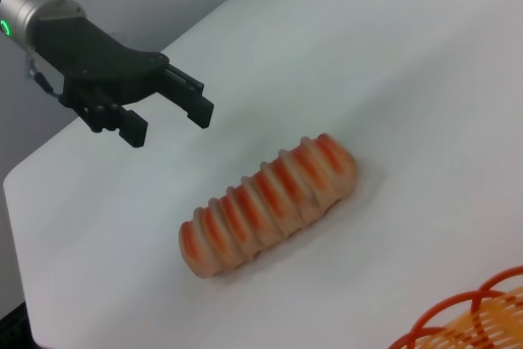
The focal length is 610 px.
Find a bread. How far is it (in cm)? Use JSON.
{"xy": [291, 190], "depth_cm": 43.2}
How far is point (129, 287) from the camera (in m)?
0.502
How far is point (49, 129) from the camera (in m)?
0.934
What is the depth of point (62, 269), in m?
0.581
